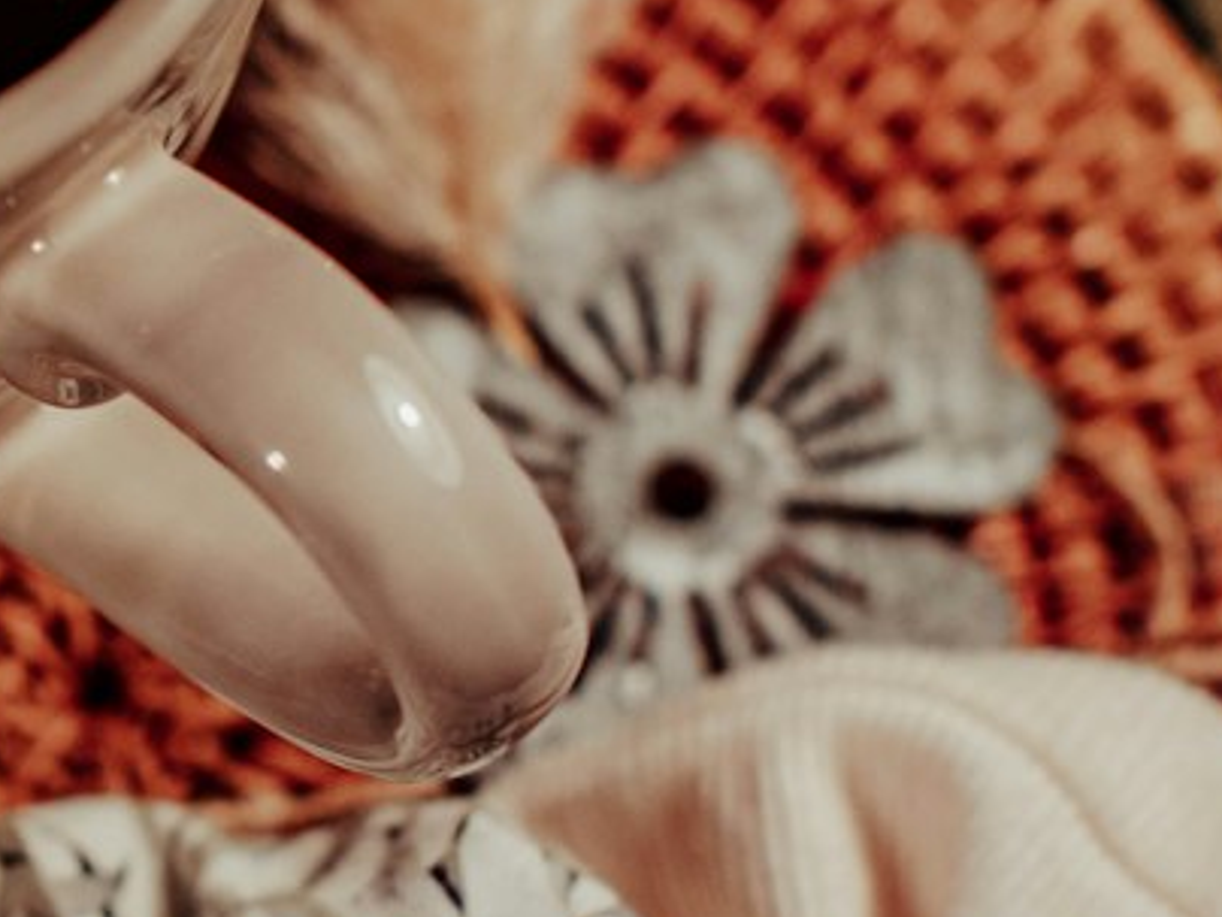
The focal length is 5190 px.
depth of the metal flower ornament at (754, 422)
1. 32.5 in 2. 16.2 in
2
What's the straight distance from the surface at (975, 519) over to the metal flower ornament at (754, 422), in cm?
2.2 cm
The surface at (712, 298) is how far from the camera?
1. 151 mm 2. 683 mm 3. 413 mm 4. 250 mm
3
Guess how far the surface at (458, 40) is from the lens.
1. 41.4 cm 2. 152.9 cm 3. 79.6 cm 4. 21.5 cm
1
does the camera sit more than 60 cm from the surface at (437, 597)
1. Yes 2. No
2
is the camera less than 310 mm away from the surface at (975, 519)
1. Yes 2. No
2
